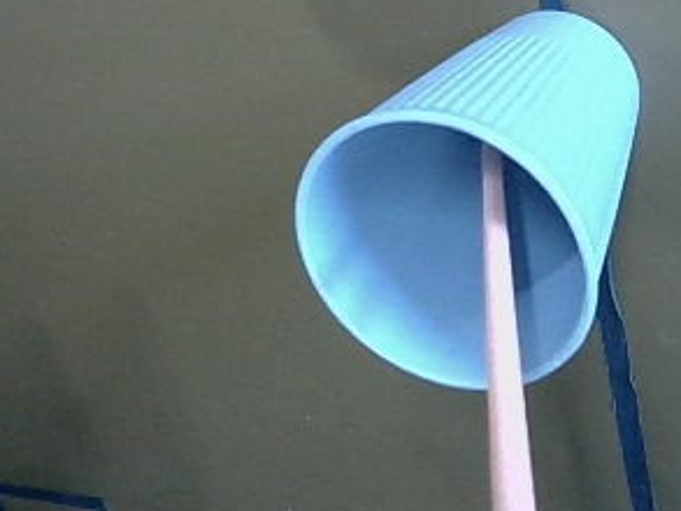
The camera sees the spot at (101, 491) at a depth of 608 millimetres.
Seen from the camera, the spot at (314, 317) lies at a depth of 463 millimetres.
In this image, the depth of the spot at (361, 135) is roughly 278 millimetres.
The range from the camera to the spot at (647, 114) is 342 millimetres.
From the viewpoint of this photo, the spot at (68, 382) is 568 millimetres away.
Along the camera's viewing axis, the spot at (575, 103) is 280 millimetres out.
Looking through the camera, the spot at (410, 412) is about 468 millimetres away.
